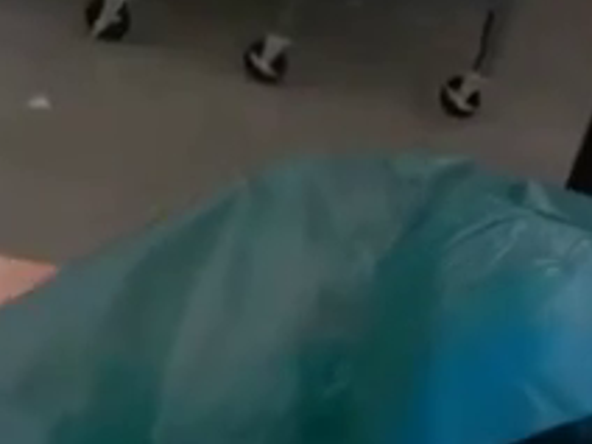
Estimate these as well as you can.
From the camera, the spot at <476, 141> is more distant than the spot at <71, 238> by 59 cm.
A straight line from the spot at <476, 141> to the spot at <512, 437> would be 252 cm long.
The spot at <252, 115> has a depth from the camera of 244 cm.
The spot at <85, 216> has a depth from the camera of 201 cm.
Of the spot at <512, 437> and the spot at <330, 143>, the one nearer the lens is the spot at <512, 437>.
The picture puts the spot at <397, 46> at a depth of 292 cm.
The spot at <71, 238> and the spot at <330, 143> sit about 74 cm from each other.
